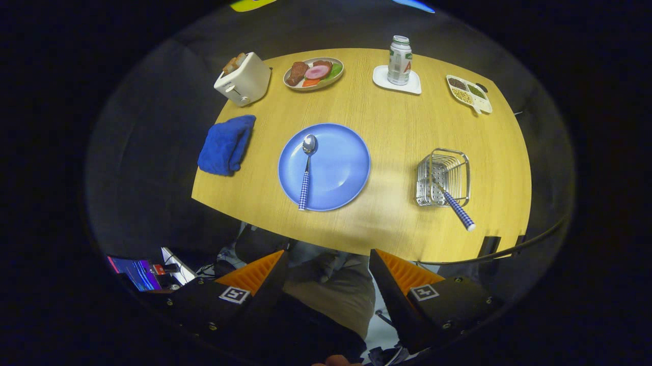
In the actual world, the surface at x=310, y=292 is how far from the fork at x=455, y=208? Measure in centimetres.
I get 33.3 centimetres.
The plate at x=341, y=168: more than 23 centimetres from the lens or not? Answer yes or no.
yes
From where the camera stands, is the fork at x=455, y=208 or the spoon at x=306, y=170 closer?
The fork is nearer the lens.
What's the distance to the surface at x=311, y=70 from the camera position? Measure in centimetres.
The surface at x=311, y=70 sits about 39.3 centimetres away.
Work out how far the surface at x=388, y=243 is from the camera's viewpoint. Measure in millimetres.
The surface at x=388, y=243 sits about 312 millimetres away.
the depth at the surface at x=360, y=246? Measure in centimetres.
Maybe 32.5 centimetres.
